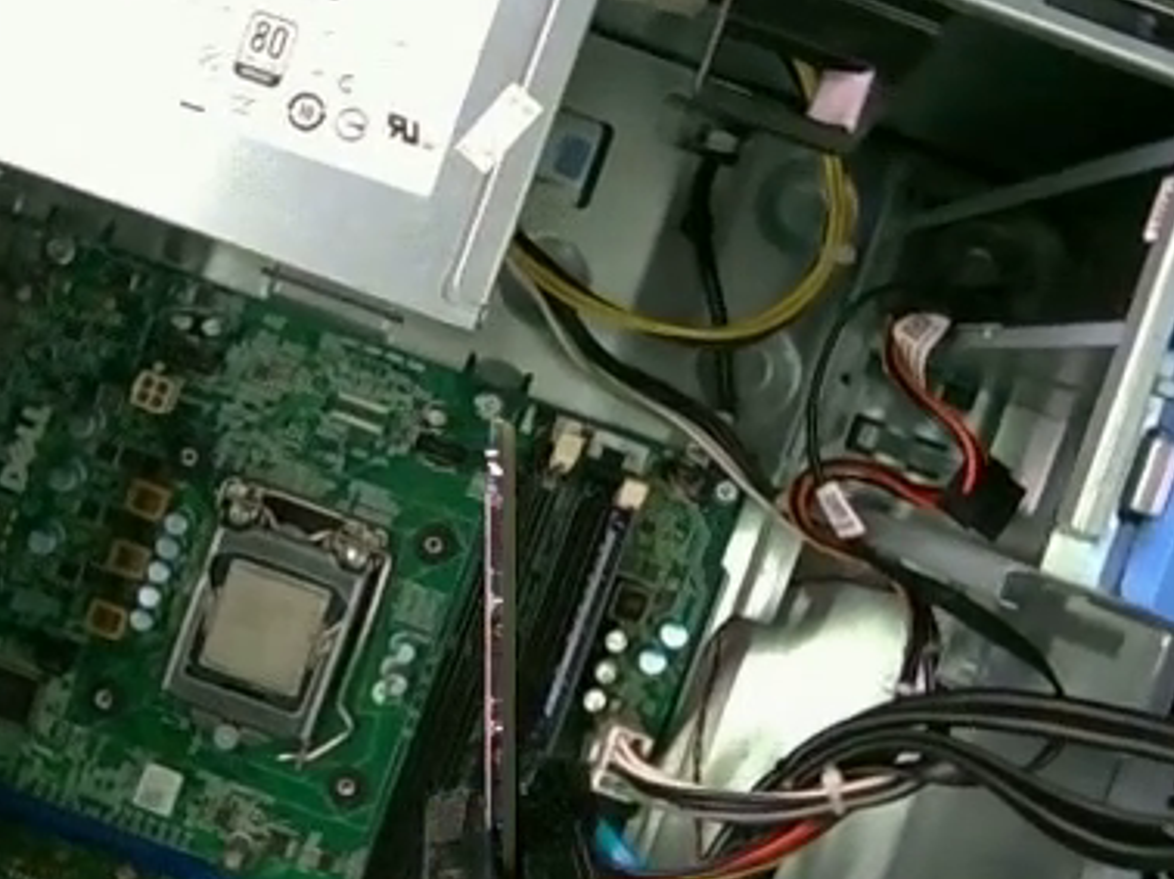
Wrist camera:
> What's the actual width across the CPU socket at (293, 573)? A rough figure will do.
The CPU socket at (293, 573): about 47 millimetres.
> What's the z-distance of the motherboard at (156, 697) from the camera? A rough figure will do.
The camera is 357 millimetres from the motherboard at (156, 697).
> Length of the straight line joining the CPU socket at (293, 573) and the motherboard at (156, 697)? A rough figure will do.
Estimated: 55 millimetres.
